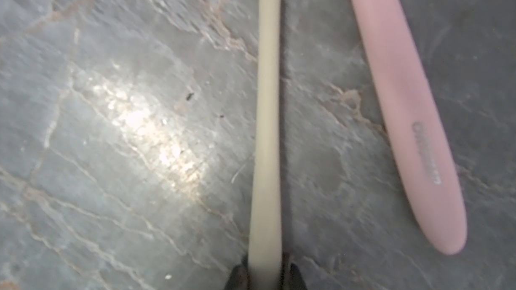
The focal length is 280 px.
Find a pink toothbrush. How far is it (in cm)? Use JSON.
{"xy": [423, 157], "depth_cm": 8.1}
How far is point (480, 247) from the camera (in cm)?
9.3
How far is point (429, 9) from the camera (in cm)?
8.4
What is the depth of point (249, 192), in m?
0.094
